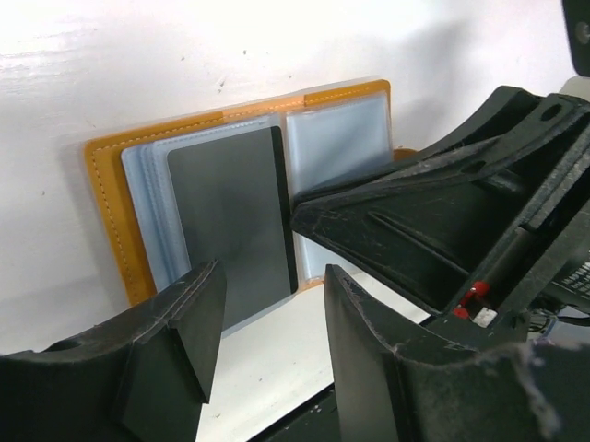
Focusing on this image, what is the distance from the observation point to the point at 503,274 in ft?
0.558

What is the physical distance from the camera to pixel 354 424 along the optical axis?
8.1 cm

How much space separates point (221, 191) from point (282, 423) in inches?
6.25

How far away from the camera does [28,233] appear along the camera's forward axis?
0.445 feet

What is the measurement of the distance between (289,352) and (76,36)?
185 mm

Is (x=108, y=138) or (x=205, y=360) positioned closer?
(x=205, y=360)

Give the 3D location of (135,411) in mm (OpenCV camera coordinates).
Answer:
(-26, 32, 65)

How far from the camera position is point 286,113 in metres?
0.185

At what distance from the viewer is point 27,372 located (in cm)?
4.2

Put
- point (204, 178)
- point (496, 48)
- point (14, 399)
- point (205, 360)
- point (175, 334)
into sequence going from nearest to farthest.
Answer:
point (14, 399) → point (175, 334) → point (205, 360) → point (204, 178) → point (496, 48)

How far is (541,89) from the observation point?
347 millimetres

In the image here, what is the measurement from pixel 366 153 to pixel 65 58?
0.145 meters

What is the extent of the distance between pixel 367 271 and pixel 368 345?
0.368 ft

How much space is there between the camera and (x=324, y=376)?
0.847 ft

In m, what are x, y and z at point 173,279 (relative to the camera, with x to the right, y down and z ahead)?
(-0.050, 0.024, 0.163)

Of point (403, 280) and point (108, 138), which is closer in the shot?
point (108, 138)

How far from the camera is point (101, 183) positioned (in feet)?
0.480

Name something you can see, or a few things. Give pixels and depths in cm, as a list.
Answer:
- dark grey credit card [230,216]: 17.4 cm
